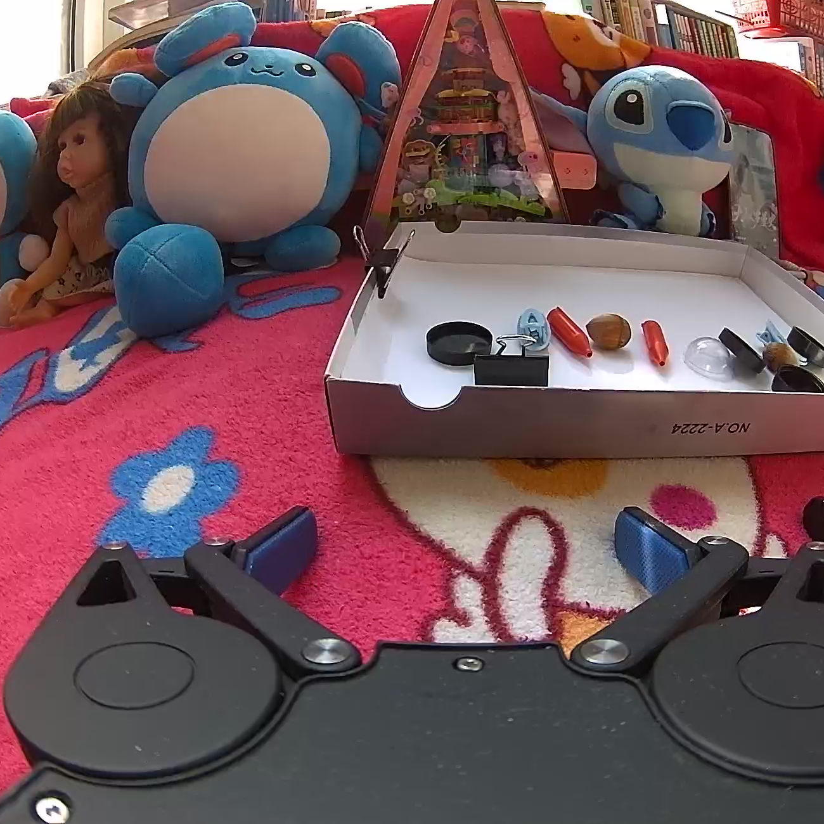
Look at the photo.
A straight line from the pink triangular display seen at (471, 127) to the blue clip seen at (533, 326) would be 21.7 cm long.
The physical width of the nut comes out to 2.4 cm.
